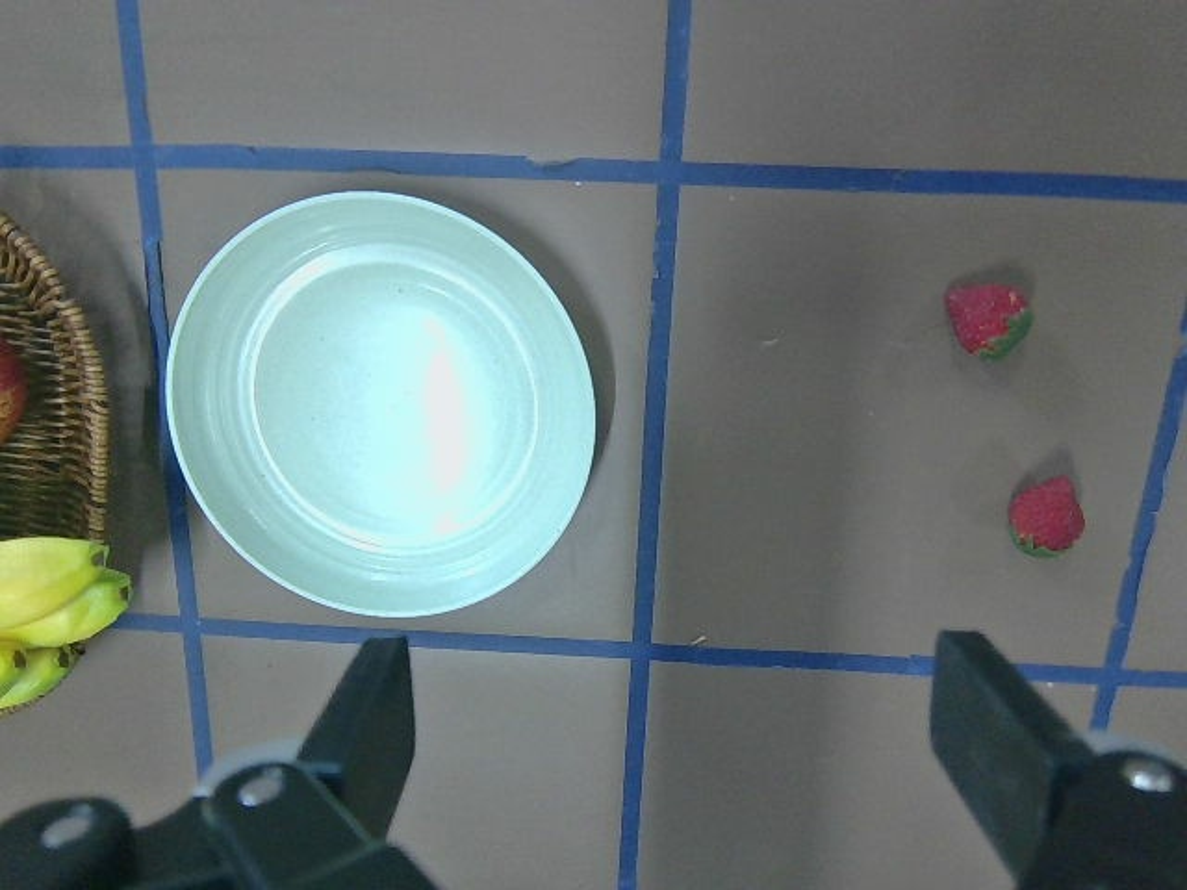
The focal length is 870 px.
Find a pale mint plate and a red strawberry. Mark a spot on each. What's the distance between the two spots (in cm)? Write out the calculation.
Pale mint plate: at (381, 394), depth ≈ 40.8 cm
Red strawberry: at (1045, 514), depth ≈ 39.2 cm
Offset in the image plane ≈ 30.9 cm
Depth offset = 40.8 − 39.2 = 1.6 cm
Distance = √(offset in the image plane² + depth offset²) = √(30.9² + 1.6²) = 30.9 cm
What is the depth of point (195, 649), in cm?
45.9
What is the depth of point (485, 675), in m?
0.46
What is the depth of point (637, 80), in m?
0.37
